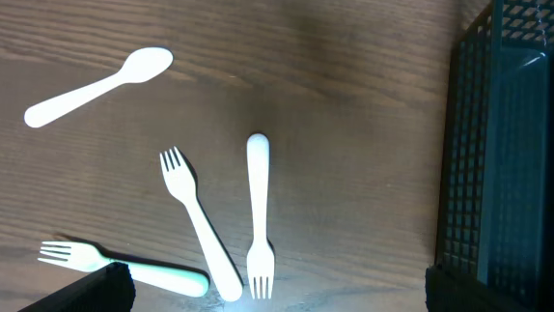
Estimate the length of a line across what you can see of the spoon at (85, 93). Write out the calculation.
Physical size ~ 16.2 cm
Edge pixels: (26, 123), (169, 51)
Size in the image = sqrt((169 - 26)**2 + (123 - 51)**2) = 160 px
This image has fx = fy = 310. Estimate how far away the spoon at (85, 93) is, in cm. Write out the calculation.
Distance from the camera = focal length * physical size / size in the image = 310 * 16.2 / 160 = 31.4 cm
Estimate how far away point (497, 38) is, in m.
0.244
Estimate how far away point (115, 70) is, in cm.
32.2
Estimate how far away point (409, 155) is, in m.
0.318
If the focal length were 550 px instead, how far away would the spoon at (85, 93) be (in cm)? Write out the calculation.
Distance from the camera = focal length * physical size / size in the image = 550 * 16.2 / 160 = 55.7 cm
